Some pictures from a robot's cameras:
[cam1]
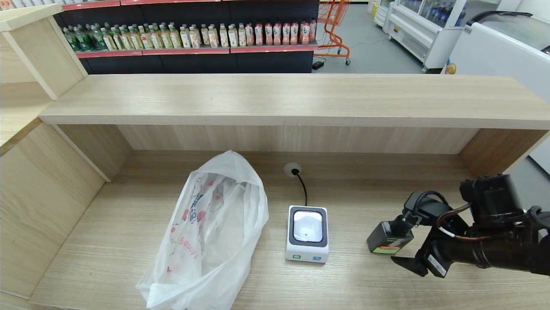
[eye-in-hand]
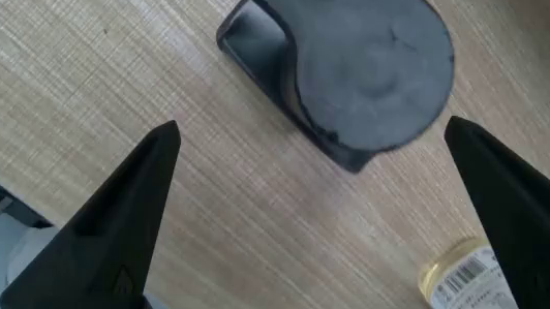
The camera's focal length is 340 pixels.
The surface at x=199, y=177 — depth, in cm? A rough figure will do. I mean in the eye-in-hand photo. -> 19 centimeters
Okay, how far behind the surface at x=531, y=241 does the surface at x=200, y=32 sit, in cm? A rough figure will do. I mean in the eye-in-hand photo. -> 10 centimeters
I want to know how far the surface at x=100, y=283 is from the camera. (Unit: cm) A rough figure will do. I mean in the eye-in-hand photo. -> 7 centimeters
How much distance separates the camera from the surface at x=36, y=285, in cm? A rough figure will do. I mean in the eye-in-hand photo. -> 7 centimeters
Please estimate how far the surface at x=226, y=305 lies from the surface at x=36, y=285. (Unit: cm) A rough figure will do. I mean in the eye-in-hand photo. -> 17 centimeters
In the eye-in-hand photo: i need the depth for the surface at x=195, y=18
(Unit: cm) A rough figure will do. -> 18 centimeters
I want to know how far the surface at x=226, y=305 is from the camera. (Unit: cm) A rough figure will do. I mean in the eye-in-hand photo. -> 22 centimeters
